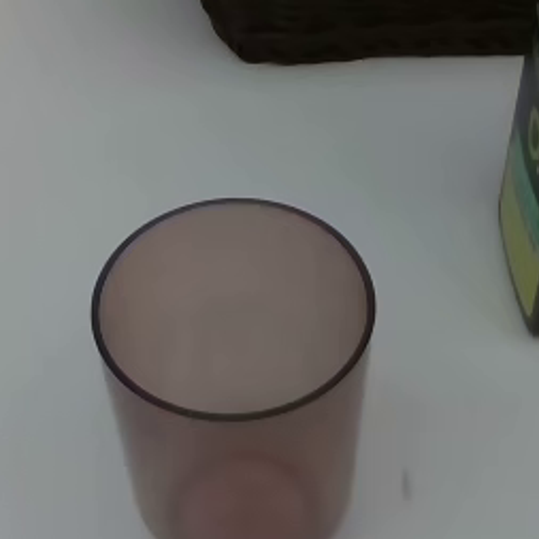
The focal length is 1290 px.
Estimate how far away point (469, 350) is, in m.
0.441
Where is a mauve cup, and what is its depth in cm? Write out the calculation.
Position in the image: (233, 305)
Edges: (109, 386), (363, 386)
Apparent size = 363 - 109 = 254 px
Real size ~ 6.5 cm
Depth = focal length * real size / apparent size = 1290 * 6.5 / 254 = 33.0 cm
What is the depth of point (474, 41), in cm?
51.8
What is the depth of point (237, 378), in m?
0.371
